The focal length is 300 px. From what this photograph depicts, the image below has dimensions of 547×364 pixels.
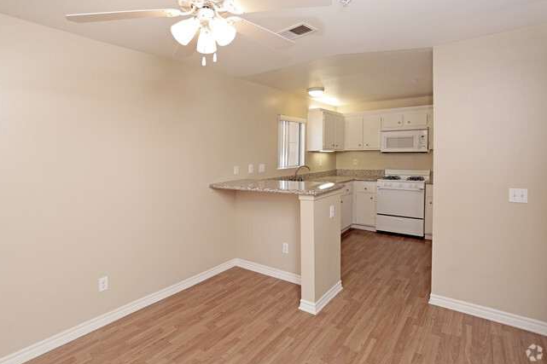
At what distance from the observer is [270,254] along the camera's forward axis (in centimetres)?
350

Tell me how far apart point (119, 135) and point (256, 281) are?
202 cm

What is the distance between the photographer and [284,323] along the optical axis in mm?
2516

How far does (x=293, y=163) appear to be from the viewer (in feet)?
16.5

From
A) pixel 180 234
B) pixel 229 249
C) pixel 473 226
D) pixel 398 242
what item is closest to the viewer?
pixel 473 226

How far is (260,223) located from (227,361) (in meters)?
1.69

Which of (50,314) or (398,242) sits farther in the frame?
(398,242)

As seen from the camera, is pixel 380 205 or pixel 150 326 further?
pixel 380 205

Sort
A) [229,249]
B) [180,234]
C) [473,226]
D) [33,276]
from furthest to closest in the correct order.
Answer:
[229,249] > [180,234] > [473,226] > [33,276]

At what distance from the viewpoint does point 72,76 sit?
2.29m

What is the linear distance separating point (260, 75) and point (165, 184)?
172 centimetres

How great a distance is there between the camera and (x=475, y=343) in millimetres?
2210

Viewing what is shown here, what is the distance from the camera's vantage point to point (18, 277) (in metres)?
2.08

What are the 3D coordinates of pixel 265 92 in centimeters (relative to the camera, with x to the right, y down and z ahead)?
(-11, -126, 423)

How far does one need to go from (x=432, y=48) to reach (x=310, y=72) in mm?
1317

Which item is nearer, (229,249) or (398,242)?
(229,249)

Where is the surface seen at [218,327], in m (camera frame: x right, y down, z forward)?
(-0.45, 1.19, 2.46)

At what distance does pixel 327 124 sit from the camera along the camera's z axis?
5242mm

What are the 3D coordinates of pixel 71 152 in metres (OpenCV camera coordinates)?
(-1.55, -0.23, 2.31)

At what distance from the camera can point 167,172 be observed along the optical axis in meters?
2.98

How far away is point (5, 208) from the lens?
2.02 m

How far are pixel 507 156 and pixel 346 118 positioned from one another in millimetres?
3618

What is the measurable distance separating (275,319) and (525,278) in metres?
2.03
